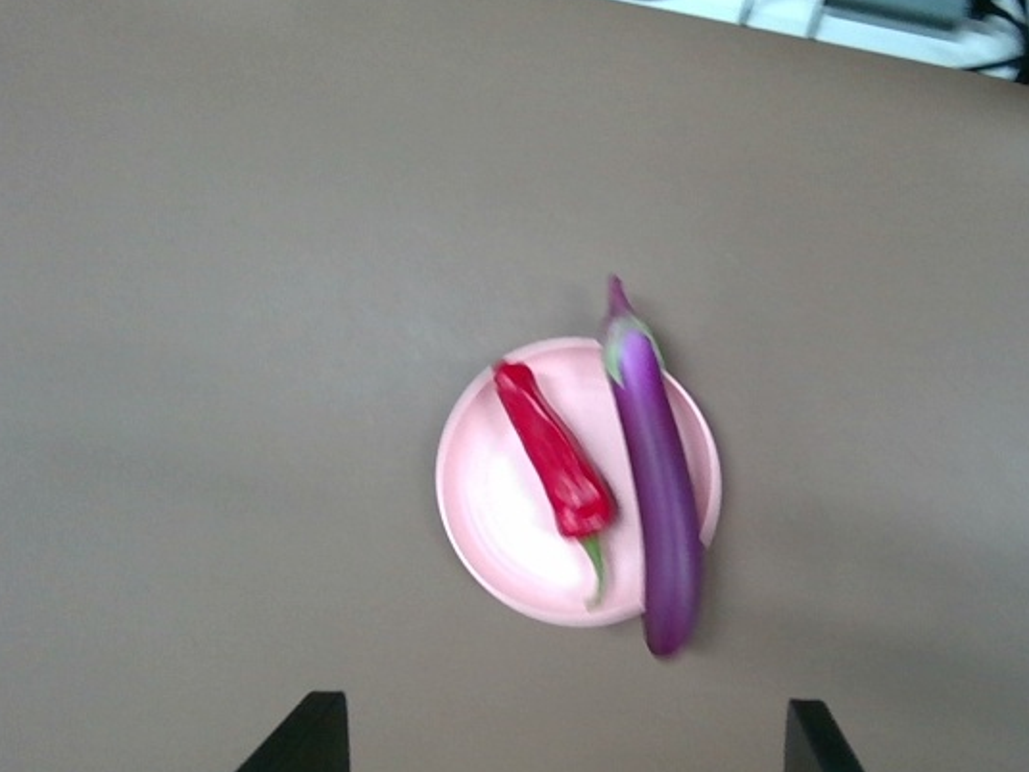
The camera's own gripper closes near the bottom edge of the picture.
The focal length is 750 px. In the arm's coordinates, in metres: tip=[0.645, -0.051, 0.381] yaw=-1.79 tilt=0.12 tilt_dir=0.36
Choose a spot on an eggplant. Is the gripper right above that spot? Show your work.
Eggplant: at (657, 473)
Where the gripper would land: (636, 551)
Gap right in the image ≈ 0.017 m
Gap up in the image ≈ 0.057 m
Image right, in the arm's axes = (cos(yaw), sin(yaw)) = (cos(-1.79), sin(-1.79)) = (-0.217, -0.976)
Image up, in the arm's axes = (-sin(yaw), cos(yaw)) = (0.976, -0.217)
Move = gap right * image right + gap up * image up = 0.017 * (-0.217, -0.976) + 0.057 * (0.976, -0.217) = (0.052, -0.029) m
Goal = tip + move = (0.645, -0.051) + (0.052, -0.029) = (0.697, -0.080) m
Length of the move = sqrt(0.052^2 + (-0.029)^2) = 0.060 m
Lined up (within 0.02 m)? 0.060 >= 0.02, so no
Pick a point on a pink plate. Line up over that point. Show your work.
Pink plate: at (503, 538)
Where the gripper would land: (636, 551)
Gap right in the image ≈ -0.098 m
Gap up in the image ≈ 0.011 m
Image right, in the arm's axes = (cos(yaw), sin(yaw)) = (cos(-1.79), sin(-1.79)) = (-0.217, -0.976)
Image up, in the arm's axes = (-sin(yaw), cos(yaw)) = (0.976, -0.217)
Move = gap right * image right + gap up * image up = -0.098 * (-0.217, -0.976) + 0.011 * (0.976, -0.217) = (0.032, 0.093) m
Goal = tip + move = (0.645, -0.051) + (0.032, 0.093) = (0.677, 0.042) m
Length of the move = sqrt(0.032^2 + 0.093^2) = 0.098 m
Already lined up (within 0.02 m)? 0.098 >= 0.02, so no
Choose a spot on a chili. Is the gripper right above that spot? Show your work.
Chili: at (550, 454)
Where the gripper would land: (636, 551)
Gap right in the image ≈ -0.055 m
Gap up in the image ≈ 0.071 m
Image right, in the arm's axes = (cos(yaw), sin(yaw)) = (cos(-1.79), sin(-1.79)) = (-0.217, -0.976)
Image up, in the arm's axes = (-sin(yaw), cos(yaw)) = (0.976, -0.217)
Move = gap right * image right + gap up * image up = -0.055 * (-0.217, -0.976) + 0.071 * (0.976, -0.217) = (0.081, 0.038) m
Goal = tip + move = (0.645, -0.051) + (0.081, 0.038) = (0.726, -0.013) m
Length of the move = sqrt(0.081^2 + 0.038^2) = 0.089 m
Lined up (within 0.02 m)? 0.089 >= 0.02, so no
